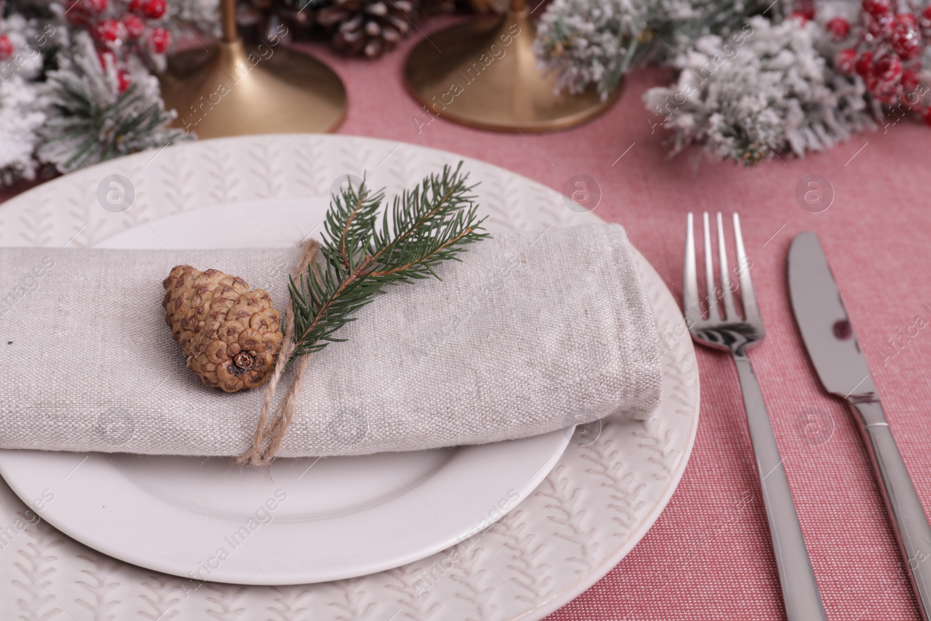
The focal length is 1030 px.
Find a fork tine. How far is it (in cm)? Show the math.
Location: (691, 277)
Opposite edges: (689, 212), (692, 325)
Size in pixels = √((692 − 689)² + (325 − 212)²) = 113 px
Physical size ≈ 4.8 cm
Depth = focal length × physical size / size in pixels = 1030 × 4.8 / 113 = 43.8 cm
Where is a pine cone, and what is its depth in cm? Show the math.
Location: (223, 327)
Opposite edges: (172, 269), (266, 380)
Size in pixels = √((266 − 172)² + (380 − 269)²) = 145 px
Physical size ≈ 4.9 cm
Depth = focal length × physical size / size in pixels = 1030 × 4.9 / 145 = 34.8 cm
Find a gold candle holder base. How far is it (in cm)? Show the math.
Location: (496, 79)
Opposite edges: (409, 55), (609, 107)
Size in pixels = √((609 − 409)² + (107 − 55)²) = 207 px
Physical size ≈ 11.6 cm
Depth = focal length × physical size / size in pixels = 1030 × 11.6 / 207 = 57.7 cm
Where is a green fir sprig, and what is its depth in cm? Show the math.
Location: (380, 249)
Opposite edges: (288, 361), (468, 178)
Size in pixels = √((468 − 288)² + (361 − 178)²) = 257 px
Physical size ≈ 9.4 cm
Depth = focal length × physical size / size in pixels = 1030 × 9.4 / 257 = 37.7 cm
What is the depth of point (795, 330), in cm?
44.4
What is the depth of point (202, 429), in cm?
34.4
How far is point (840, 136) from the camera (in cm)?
54.7
